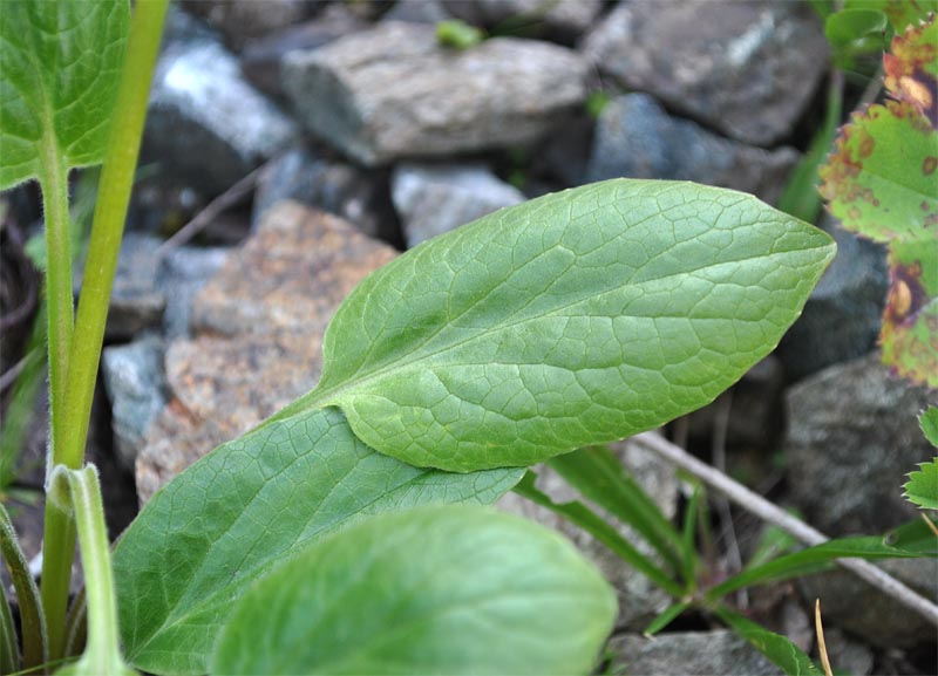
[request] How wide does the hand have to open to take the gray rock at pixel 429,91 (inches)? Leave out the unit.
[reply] 1.3
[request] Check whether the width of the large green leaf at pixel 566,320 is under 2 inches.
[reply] Yes
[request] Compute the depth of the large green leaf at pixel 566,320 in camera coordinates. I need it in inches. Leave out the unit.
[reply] 7.8
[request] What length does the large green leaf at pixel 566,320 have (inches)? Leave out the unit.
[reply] 3.1
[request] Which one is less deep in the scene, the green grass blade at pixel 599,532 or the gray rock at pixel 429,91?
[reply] green grass blade
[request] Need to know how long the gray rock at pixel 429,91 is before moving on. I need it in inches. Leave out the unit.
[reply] 2.9
